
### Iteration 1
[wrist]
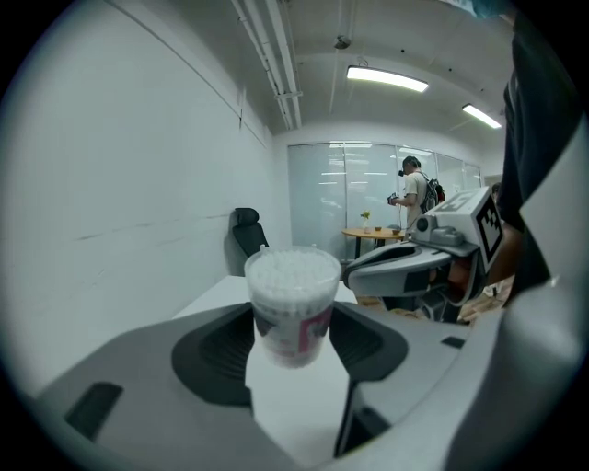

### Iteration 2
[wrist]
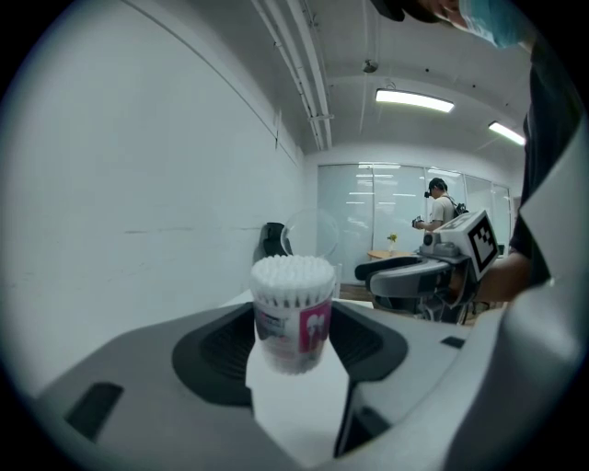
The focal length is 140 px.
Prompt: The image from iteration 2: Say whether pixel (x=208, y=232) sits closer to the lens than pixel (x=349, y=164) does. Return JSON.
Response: {"answer": true}

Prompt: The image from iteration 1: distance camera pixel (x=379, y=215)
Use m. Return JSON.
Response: {"answer_m": 2.48}

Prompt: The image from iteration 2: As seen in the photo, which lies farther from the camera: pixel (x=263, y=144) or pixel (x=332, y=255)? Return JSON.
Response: {"answer": "pixel (x=332, y=255)"}

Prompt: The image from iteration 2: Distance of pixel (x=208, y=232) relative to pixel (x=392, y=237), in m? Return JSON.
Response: {"answer_m": 2.41}

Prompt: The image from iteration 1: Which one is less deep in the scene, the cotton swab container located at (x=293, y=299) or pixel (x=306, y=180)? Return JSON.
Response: {"answer": "cotton swab container located at (x=293, y=299)"}

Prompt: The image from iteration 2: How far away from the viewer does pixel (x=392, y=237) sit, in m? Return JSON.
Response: {"answer_m": 1.95}

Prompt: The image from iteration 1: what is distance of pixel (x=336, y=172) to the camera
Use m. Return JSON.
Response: {"answer_m": 2.43}

